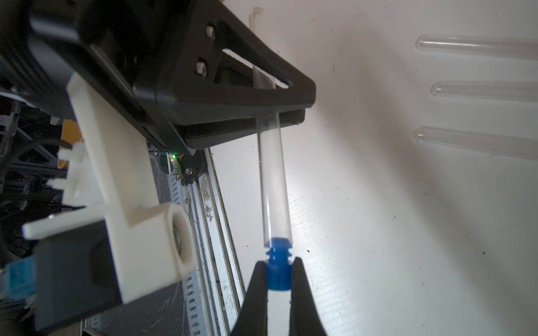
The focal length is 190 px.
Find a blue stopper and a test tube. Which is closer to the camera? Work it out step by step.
Blue stopper: pixel (277, 264), depth ≈ 8.8 cm
Test tube: pixel (269, 133), depth ≈ 10.9 cm
Depths: 8.8 < 10.9
Closer to the camera: blue stopper
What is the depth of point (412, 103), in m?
0.206
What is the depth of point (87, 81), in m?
0.074
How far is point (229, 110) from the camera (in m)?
0.095
